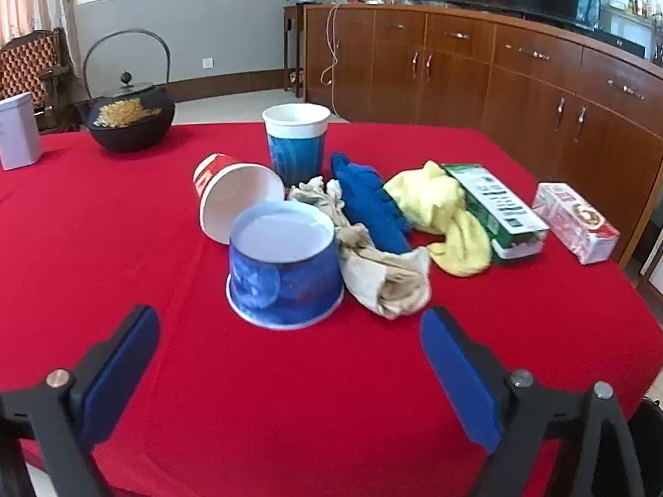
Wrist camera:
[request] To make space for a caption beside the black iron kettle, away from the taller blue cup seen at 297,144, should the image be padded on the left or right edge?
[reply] Left.
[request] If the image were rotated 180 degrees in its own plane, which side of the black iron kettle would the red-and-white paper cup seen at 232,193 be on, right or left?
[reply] Left.
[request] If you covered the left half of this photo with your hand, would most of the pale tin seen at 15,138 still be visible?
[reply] No.
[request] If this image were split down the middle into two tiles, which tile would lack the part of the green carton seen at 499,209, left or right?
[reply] Left.
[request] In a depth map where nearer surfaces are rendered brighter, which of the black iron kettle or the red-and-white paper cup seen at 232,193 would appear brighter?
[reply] The red-and-white paper cup.
